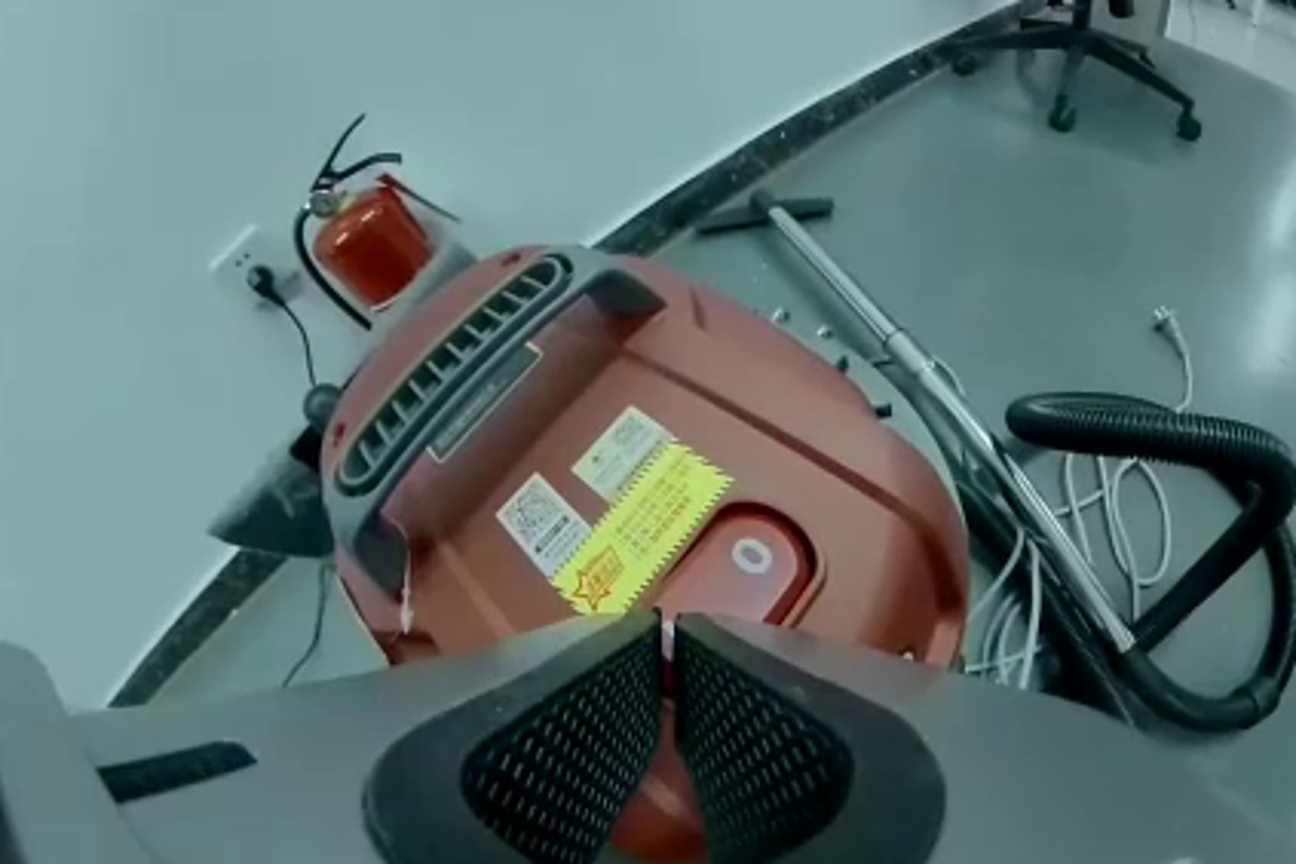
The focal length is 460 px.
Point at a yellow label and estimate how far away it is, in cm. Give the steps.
Location: (675, 491)
Edge pixels: (610, 510), (672, 559)
Size in pixels = √((672 - 610)² + (559 - 510)²) = 79 px
Actual size ≈ 2.4 cm
Distance = focal length × actual size / size in pixels = 460 × 2.4 / 79 = 14.0 cm
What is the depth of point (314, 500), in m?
0.258
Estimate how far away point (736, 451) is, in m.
0.139
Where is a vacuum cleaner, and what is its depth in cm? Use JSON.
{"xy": [580, 430], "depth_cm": 15.4}
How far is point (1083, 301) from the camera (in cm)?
57.5
